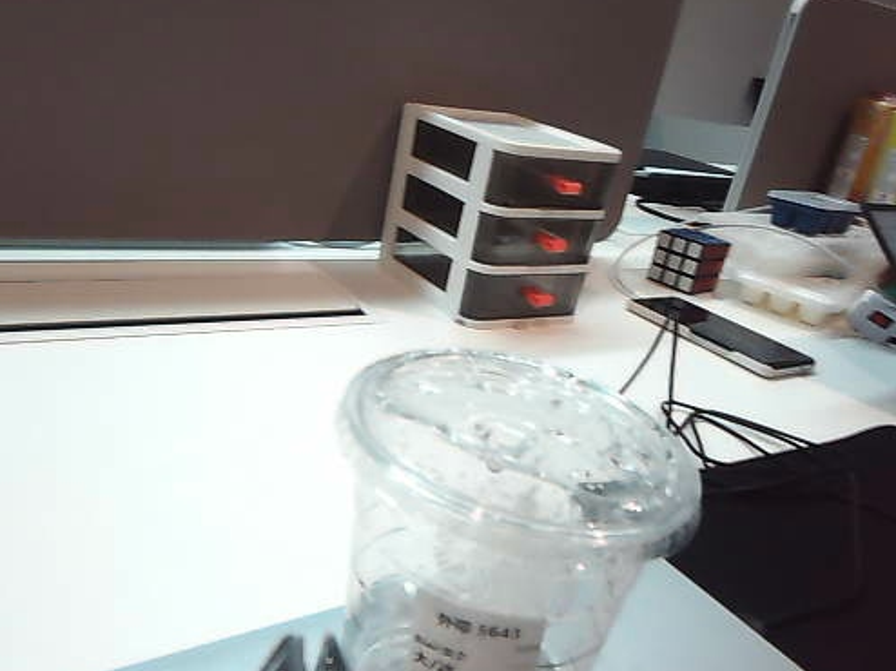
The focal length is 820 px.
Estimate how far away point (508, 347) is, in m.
0.673
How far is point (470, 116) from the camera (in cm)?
75.5
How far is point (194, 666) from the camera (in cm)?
28.4
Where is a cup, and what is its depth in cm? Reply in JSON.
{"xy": [517, 490], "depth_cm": 18.8}
